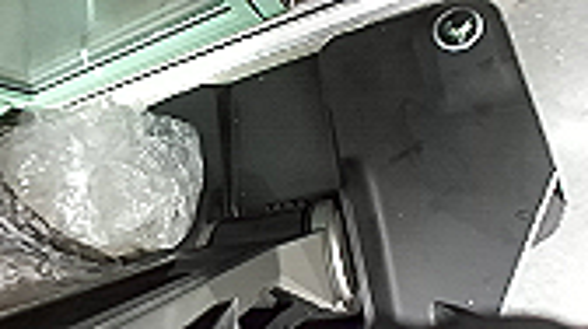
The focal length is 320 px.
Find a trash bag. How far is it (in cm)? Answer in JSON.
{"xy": [99, 162], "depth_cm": 32.0}
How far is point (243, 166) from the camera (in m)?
0.508
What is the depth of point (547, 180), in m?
0.334
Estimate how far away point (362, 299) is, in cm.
34.8
